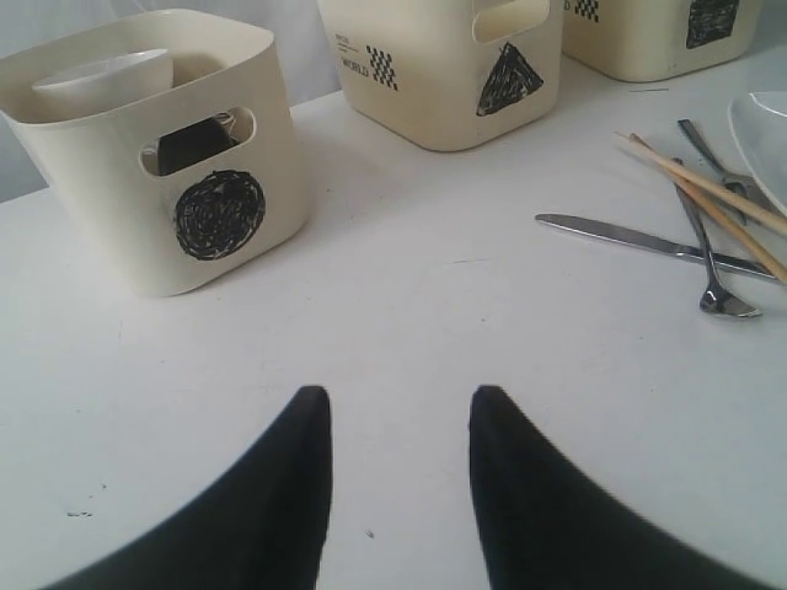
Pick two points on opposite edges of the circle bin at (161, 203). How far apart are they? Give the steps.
Actual span ≈ 16.2 cm
Edge pixels: (51, 188), (289, 112)
Span in the image = sqrt((289 - 51)^2 + (188 - 112)^2) = 250 px
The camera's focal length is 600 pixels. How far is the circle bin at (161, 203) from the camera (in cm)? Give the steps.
Distance = focal length * actual span / span in the image = 600 * 16.2 / 250 = 38.9 cm
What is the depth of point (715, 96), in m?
0.559
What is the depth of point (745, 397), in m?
0.293
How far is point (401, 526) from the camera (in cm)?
26.8
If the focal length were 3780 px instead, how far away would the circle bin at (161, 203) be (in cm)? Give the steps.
Distance = focal length * actual span / span in the image = 3780 * 16.2 / 250 = 244.9 cm
